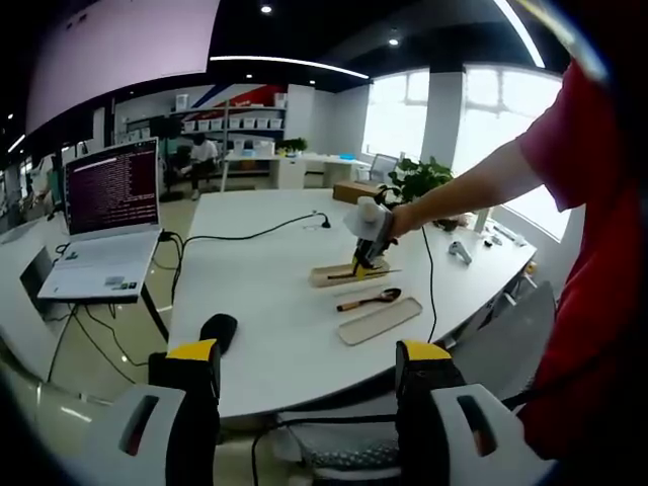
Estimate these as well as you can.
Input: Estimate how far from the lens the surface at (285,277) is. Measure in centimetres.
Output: Approximately 55.1 cm
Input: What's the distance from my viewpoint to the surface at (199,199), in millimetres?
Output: Approximately 1026 mm
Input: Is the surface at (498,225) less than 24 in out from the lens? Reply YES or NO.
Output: NO
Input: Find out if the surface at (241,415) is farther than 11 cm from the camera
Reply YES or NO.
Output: YES
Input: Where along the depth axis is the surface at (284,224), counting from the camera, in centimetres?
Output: Approximately 80.4 cm
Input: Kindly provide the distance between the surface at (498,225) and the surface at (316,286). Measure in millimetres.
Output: Approximately 1817 mm
